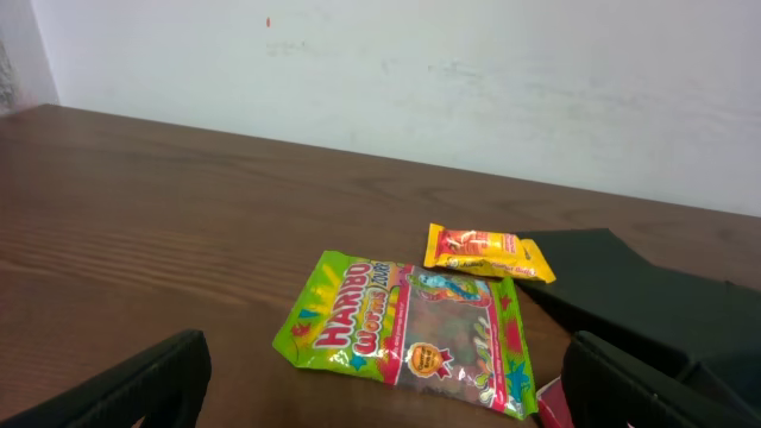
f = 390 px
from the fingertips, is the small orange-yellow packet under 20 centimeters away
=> no
